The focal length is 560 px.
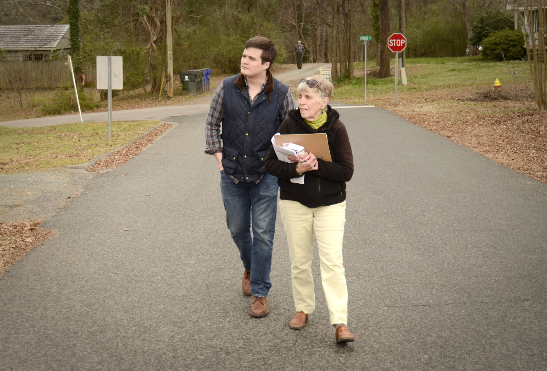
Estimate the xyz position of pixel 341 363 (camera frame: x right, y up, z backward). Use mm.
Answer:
(412, -1078, -3395)

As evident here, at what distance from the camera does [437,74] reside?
35.8 meters

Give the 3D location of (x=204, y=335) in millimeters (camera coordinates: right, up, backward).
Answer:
(-466, -1017, -3795)

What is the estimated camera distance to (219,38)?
42812mm

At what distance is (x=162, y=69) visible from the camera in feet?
98.5

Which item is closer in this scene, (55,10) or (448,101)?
(448,101)

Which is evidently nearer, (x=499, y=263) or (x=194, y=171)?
(x=499, y=263)

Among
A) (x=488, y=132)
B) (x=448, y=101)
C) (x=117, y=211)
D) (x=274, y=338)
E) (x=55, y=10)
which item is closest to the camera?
(x=274, y=338)

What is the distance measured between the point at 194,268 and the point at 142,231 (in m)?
1.48

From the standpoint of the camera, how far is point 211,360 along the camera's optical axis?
3.45m

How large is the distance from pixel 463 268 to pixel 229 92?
266 cm

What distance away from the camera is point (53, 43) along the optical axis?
4459 centimetres

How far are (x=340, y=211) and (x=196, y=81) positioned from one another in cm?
2803

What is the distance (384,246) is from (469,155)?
613 centimetres

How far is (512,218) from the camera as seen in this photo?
668 cm

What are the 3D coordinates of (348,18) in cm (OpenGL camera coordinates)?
(528, 1186, -3962)

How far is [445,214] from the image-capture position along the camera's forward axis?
6.94 meters

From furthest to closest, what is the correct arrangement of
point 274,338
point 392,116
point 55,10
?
point 55,10 → point 392,116 → point 274,338

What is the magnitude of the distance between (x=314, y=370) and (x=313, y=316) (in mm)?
814

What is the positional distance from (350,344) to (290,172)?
1184 mm

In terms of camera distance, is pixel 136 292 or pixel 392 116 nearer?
pixel 136 292

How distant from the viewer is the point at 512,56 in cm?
4044

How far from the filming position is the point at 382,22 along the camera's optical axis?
35312 millimetres
